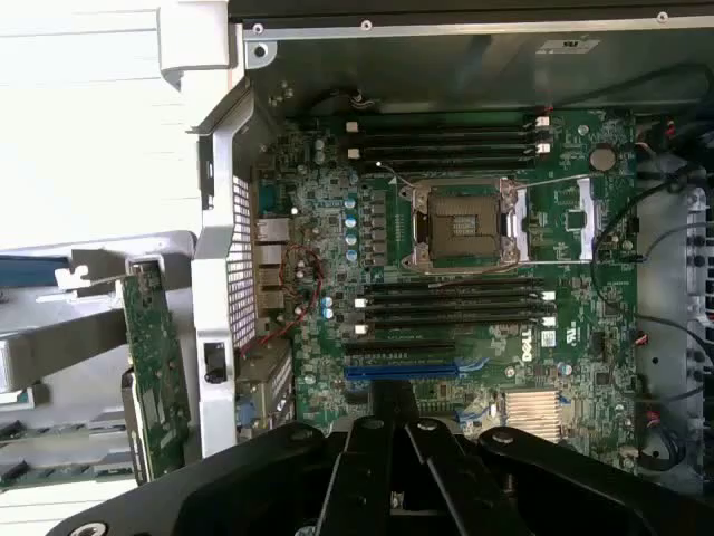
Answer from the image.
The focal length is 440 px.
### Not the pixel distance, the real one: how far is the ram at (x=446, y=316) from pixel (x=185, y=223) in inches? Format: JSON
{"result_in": 9.3}

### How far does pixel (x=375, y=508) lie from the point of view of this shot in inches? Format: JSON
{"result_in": 2.9}

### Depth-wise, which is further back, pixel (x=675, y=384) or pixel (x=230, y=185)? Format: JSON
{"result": "pixel (x=675, y=384)"}

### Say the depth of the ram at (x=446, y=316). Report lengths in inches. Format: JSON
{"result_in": 14.1}

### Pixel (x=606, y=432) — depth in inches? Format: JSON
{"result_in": 14.3}

